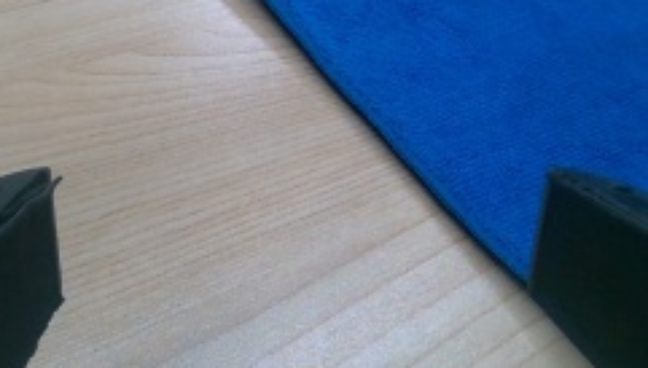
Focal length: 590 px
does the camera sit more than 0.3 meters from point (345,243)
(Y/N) N
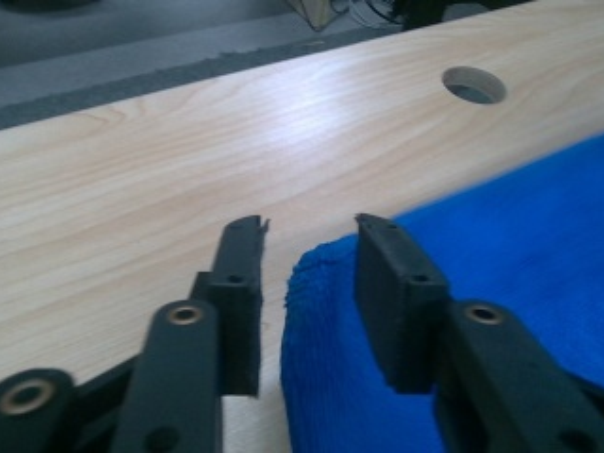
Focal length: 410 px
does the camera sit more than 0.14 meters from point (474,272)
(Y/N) Y
